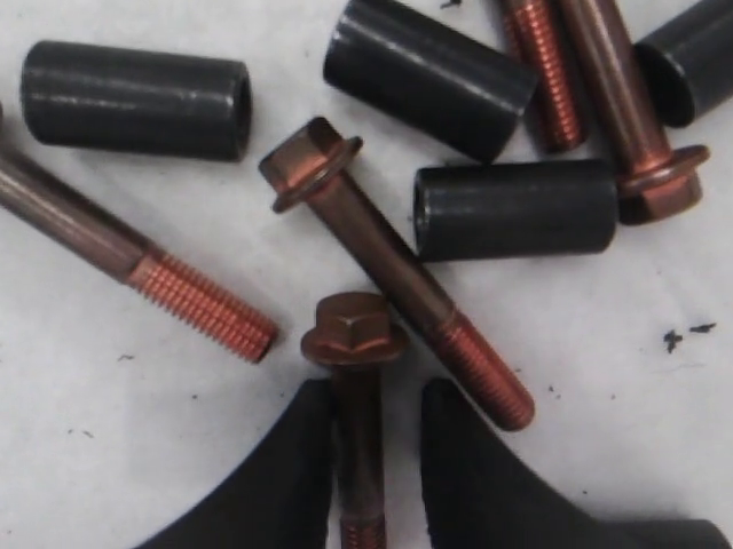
**How wide does the sleeve at (x=515, y=209) measure in mm? A rough figure will do.**
18 millimeters

**Please tell me how long the sleeve at (x=515, y=209) is.
A: 38 millimeters
B: 91 millimeters
C: 59 millimeters
D: 141 millimeters**
A

**Please tell me the depth of the sleeve at (x=515, y=209) as seen from the camera.
A: 274 millimeters
B: 107 millimeters
C: 439 millimeters
D: 171 millimeters**
B

